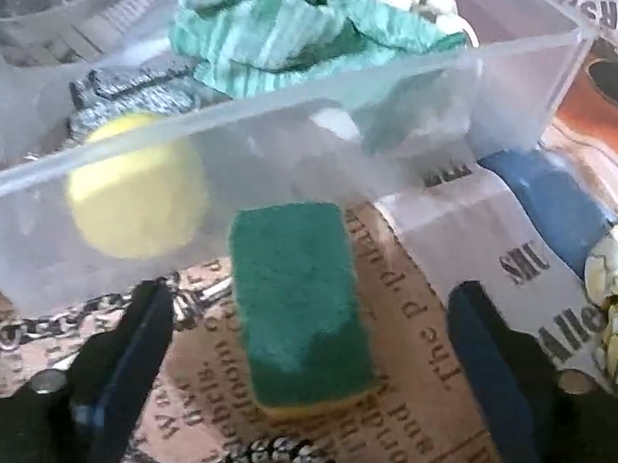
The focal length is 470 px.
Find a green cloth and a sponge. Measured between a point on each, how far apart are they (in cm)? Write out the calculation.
Green cloth: at (261, 29), depth: about 15.7 cm
Sponge: at (295, 279), depth: about 12.9 cm
Difference across the image: about 8.1 cm
Depth difference = 15.7 - 12.9 = 2.8 cm
Distance = sqrt(difference across the image^2 + depth difference^2) = sqrt(8.1^2 + 2.8^2) = 8.6 cm
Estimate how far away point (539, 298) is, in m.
0.160
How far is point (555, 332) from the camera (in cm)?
15.0
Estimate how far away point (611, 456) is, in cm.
5.0
